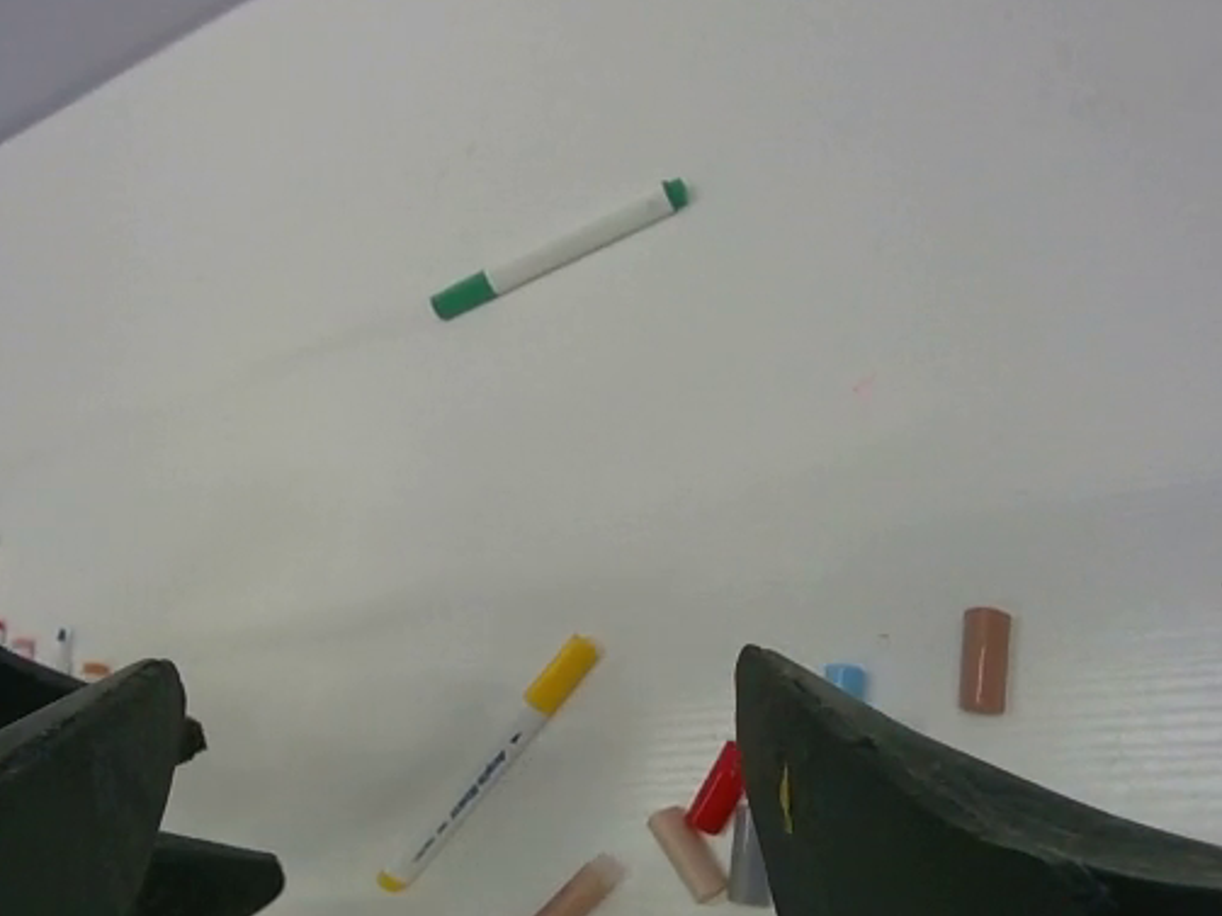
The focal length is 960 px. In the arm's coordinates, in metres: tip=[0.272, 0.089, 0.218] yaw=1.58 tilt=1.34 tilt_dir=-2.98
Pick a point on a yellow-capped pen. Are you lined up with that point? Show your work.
Yellow-capped pen: pixel (567, 669)
Where the gripper would land if it went straight down: (796, 829)
Offset right in the picture ≈ -0.072 m
Offset up in the picture ≈ 0.062 m
Picture right, in the arm's axes = (cos(yaw), sin(yaw)) = (cos(1.58), sin(1.58)) = (-0.009, 1.000)
Picture up, in the arm's axes = (-sin(yaw), cos(yaw)) = (-1.000, -0.009)
Move = offset right · picture right + offset up · picture up = -0.072 · (-0.009, 1.000) + 0.062 · (-1.000, -0.009) = (-0.061, -0.073) m
Target = tip + move = (0.272, 0.089) + (-0.061, -0.073) = (0.211, 0.016) m
Distance to move = √((-0.061)² + (-0.073)²) = 0.095 m
Lined up (within 0.02 m)? 0.095 ≥ 0.02, so no
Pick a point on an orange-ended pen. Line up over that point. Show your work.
Orange-ended pen: pixel (598, 875)
Where the gripper would land if it went straight down: (796, 829)
Offset right in the picture ≈ -0.068 m
Offset up in the picture ≈ -0.010 m
Picture right, in the arm's axes = (cos(yaw), sin(yaw)) = (cos(1.58), sin(1.58)) = (-0.009, 1.000)
Picture up, in the arm's axes = (-sin(yaw), cos(yaw)) = (-1.000, -0.009)
Move = offset right · picture right + offset up · picture up = -0.068 · (-0.009, 1.000) + (-0.010) · (-1.000, -0.009) = (0.011, -0.068) m
Target = tip + move = (0.272, 0.089) + (0.011, -0.068) = (0.283, 0.021) m
Distance to move = √(0.011² + (-0.068)²) = 0.069 m
Already lined up (within 0.02 m)? 0.069 ≥ 0.02, so no
